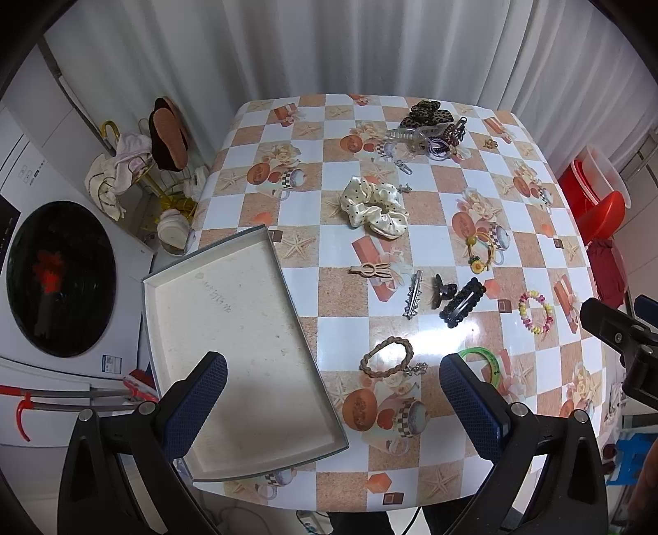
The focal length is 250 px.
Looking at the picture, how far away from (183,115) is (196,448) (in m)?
0.948

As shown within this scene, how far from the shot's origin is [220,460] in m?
0.247

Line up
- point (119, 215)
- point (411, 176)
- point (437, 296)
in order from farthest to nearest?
point (119, 215) > point (411, 176) > point (437, 296)

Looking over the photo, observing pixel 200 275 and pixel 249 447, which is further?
pixel 200 275

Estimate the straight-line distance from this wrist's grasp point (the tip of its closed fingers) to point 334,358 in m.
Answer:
0.177

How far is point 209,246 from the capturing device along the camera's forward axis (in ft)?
1.035

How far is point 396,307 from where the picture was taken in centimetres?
31.5

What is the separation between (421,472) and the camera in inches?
9.37

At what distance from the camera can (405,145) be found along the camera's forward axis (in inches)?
16.44

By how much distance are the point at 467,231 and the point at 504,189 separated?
6.09 inches

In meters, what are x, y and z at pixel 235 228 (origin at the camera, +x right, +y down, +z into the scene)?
(-0.148, -0.081, 0.364)

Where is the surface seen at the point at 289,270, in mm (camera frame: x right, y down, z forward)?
(-57, -14, 338)

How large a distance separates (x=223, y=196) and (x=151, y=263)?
2.966ft

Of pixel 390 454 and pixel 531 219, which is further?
pixel 531 219

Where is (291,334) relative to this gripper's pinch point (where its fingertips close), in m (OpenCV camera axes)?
(-0.050, 0.031, 0.174)

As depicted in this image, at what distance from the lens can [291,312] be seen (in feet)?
1.030

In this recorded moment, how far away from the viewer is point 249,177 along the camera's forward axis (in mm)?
399

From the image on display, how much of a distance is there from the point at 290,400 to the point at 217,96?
0.884 meters

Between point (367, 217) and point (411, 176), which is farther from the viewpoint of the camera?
point (411, 176)

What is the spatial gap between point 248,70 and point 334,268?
0.678m

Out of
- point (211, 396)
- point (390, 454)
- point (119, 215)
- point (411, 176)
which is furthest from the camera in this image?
point (119, 215)

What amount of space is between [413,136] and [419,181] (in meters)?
0.101

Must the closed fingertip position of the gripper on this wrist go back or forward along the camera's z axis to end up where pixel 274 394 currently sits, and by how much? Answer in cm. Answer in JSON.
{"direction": "forward", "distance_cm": 14.9}

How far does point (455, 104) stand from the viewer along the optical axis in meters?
0.475

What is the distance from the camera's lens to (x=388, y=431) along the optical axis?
26.3 cm

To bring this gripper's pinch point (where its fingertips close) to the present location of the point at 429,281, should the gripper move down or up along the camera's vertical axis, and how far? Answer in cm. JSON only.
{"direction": "up", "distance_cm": 3.4}

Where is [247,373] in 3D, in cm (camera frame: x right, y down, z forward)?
(-10.4, 11.4, 28.7)
